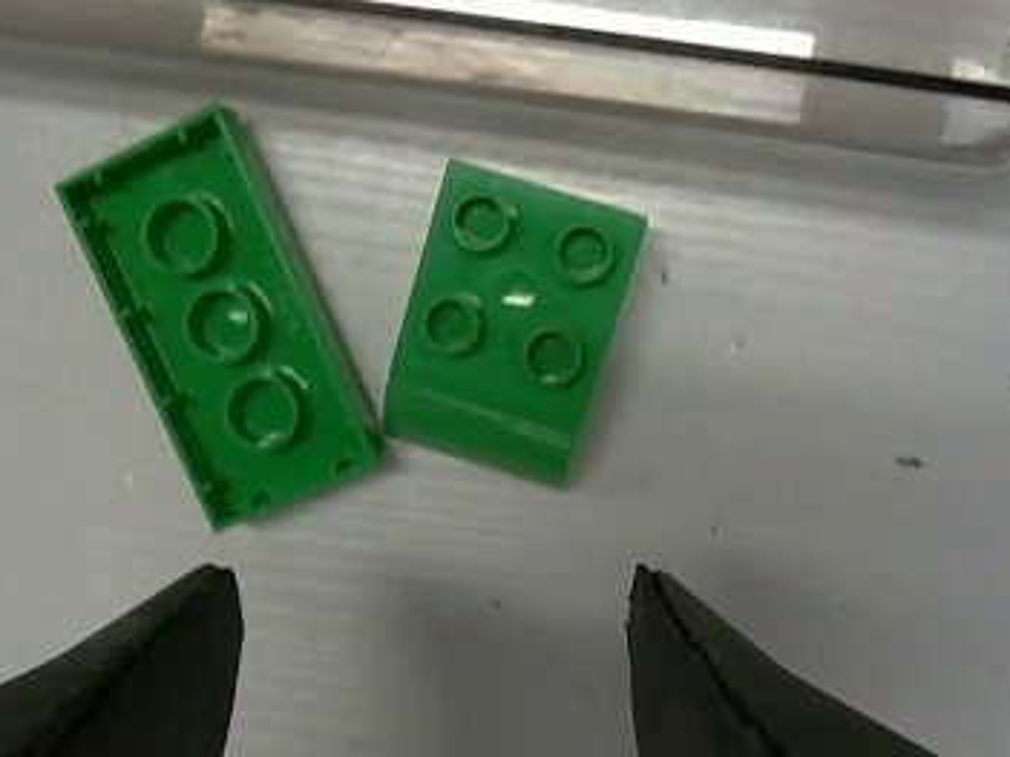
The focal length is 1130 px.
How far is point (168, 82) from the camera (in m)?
0.193
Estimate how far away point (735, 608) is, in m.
0.197
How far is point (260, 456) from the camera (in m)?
0.195
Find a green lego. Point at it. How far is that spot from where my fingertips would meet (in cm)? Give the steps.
Where the fingertips would meet: at (430, 600), depth ≈ 14.9 cm
Green lego: at (179, 220), depth ≈ 18.8 cm
Ahead = object depth - fingertip depth = 18.8 - 14.9 = 3.9 cm
Right of the fingertips ≈ -4.4 cm
Down from the fingertips ≈ -5.9 cm
Straight-line distance = √(ahead² + right² + down²) = √(3.9² + (-4.4)² + (-5.9)²) = 8.3 cm
